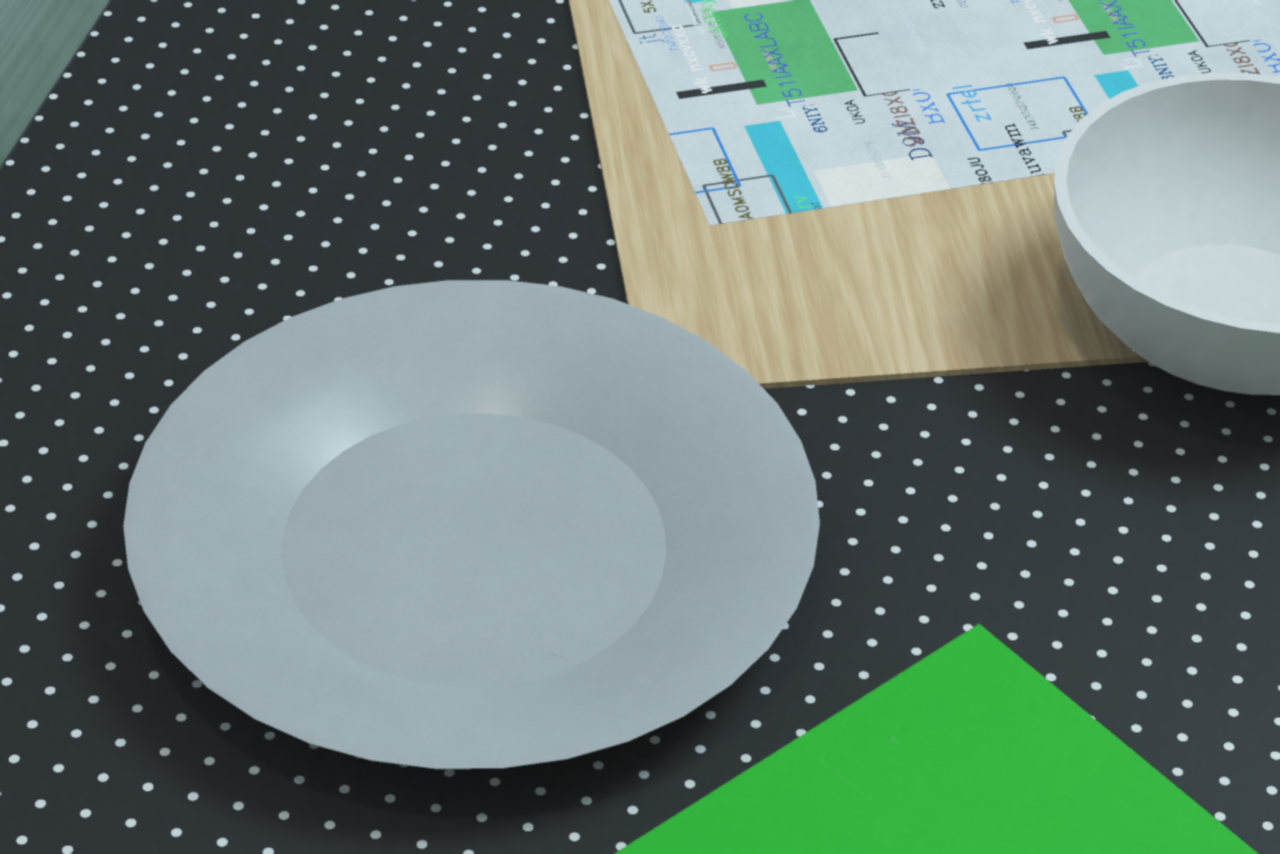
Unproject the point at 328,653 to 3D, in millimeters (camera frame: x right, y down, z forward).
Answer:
(-70, 51, 658)

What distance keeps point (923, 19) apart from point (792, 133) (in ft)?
0.225

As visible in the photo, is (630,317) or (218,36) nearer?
(630,317)

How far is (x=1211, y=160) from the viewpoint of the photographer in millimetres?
773

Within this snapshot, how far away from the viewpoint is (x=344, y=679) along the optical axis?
0.648 meters

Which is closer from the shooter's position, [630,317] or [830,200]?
[630,317]

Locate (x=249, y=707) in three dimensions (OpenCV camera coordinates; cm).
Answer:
(-8.4, 6.0, 63.1)

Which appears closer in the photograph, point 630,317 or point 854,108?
point 630,317

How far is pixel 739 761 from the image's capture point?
648mm

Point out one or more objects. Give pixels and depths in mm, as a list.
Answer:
- plate (471, 524): 691 mm

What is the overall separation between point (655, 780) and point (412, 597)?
0.074 metres

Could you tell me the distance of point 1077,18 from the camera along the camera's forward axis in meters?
0.855

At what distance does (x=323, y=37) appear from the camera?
84.3cm

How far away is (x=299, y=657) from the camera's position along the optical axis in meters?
0.652

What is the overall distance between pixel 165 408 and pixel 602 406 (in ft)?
0.357

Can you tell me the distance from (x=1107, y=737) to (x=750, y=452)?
0.117 metres

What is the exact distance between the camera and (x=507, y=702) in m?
0.645

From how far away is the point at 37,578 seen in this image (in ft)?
2.243
